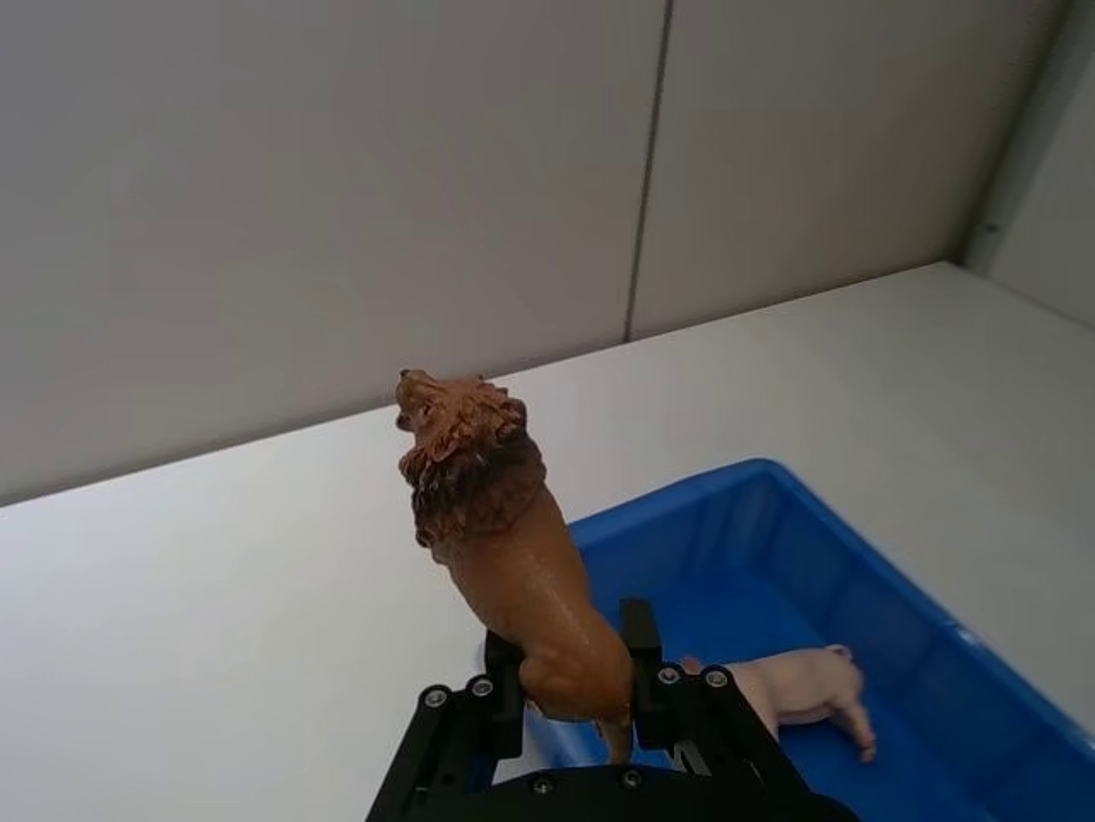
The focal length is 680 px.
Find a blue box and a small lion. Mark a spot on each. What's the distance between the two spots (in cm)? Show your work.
Blue box: at (750, 572), depth ≈ 37.8 cm
Small lion: at (488, 518), depth ≈ 15.5 cm
Offset across the image ≈ 14.4 cm
Depth offset = 37.8 - 15.5 = 22.3 cm
Distance = √(offset across the image² + depth offset²) = √(14.4² + 22.3²) = 26.5 cm
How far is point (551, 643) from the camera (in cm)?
15.3
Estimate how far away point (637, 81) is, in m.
0.450
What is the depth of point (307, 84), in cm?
35.5
